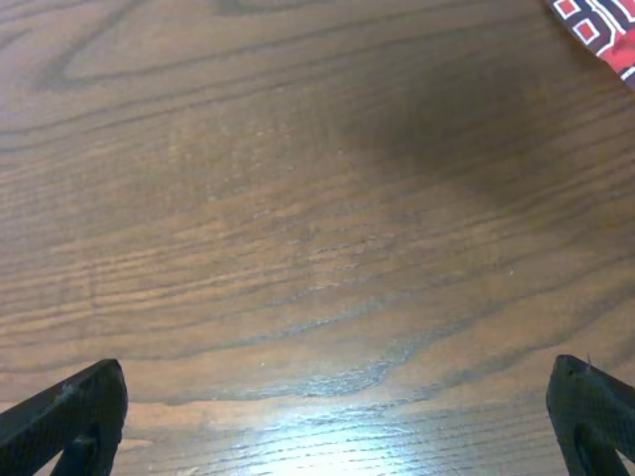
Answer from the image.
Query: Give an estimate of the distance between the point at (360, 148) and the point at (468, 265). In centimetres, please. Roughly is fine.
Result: Roughly 9 cm.
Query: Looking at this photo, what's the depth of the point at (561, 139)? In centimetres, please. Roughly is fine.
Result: Roughly 21 cm.
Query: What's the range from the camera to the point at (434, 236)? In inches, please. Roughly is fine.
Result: Roughly 9 in.
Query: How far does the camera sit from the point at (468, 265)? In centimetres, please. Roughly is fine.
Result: Roughly 22 cm.
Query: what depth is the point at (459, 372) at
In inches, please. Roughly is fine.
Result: Roughly 8 in.
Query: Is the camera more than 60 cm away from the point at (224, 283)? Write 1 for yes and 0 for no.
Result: 0
